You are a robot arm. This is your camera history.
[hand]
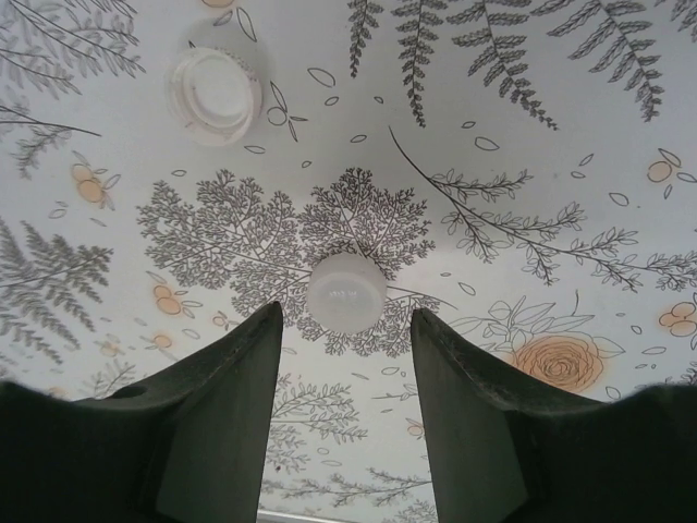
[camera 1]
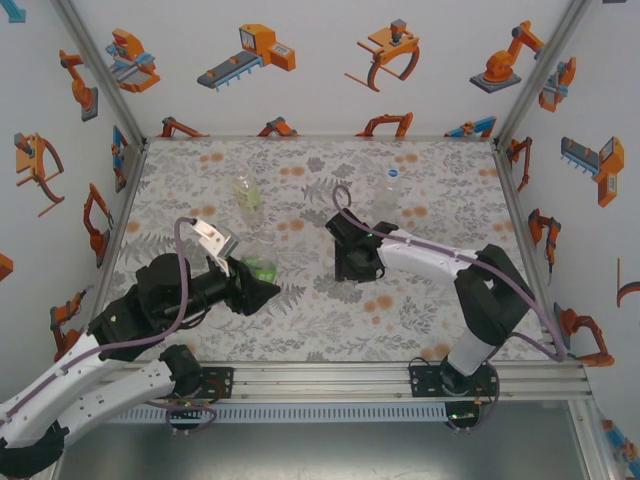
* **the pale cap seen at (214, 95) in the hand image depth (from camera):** 6 in
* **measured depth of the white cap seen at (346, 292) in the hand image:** 6 in
